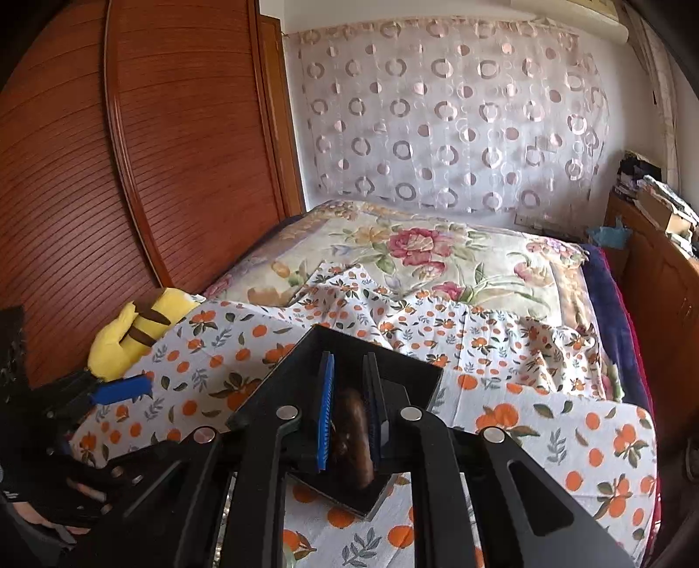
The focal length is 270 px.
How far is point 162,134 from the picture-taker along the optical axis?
2.001 ft

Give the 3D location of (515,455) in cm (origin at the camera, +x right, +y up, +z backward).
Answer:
(4.7, -4.5, -5.5)

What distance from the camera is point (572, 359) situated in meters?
0.480

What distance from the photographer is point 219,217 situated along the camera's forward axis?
0.951 meters

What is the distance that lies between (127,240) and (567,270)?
157.6 centimetres

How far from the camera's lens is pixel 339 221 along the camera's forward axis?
3.972 ft

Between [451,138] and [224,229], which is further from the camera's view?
[451,138]

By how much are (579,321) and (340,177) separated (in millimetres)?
1939

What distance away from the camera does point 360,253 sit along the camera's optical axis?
101.7cm

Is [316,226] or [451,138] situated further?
[451,138]

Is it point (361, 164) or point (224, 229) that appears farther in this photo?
point (361, 164)

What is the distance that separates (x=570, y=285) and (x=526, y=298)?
0.837 feet

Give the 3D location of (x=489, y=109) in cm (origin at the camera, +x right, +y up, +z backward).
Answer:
(92.6, 121.2, -126.0)

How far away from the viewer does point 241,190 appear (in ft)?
3.354

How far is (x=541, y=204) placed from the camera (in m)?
1.456

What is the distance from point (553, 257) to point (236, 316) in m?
1.139

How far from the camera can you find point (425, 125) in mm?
1530
